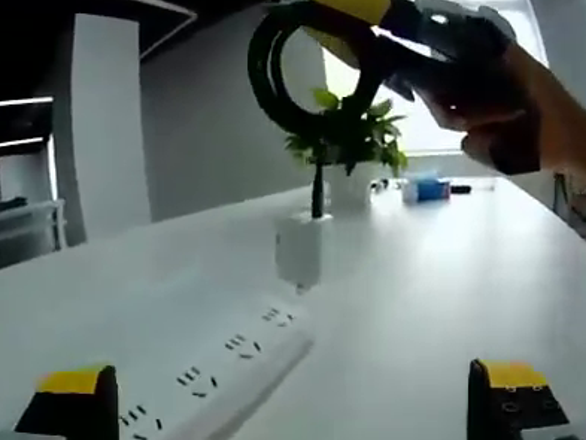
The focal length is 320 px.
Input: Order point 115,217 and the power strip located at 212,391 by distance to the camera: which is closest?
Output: power strip located at 212,391
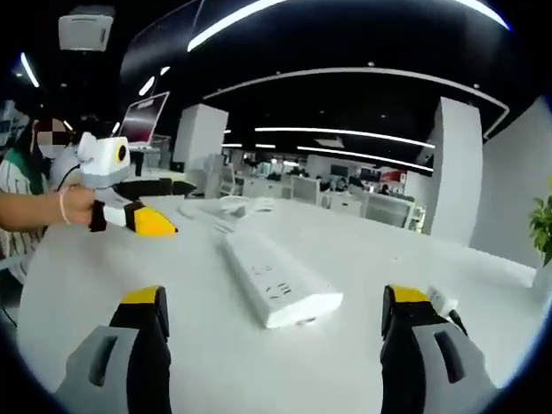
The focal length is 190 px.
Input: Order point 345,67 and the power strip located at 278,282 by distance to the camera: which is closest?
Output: power strip located at 278,282
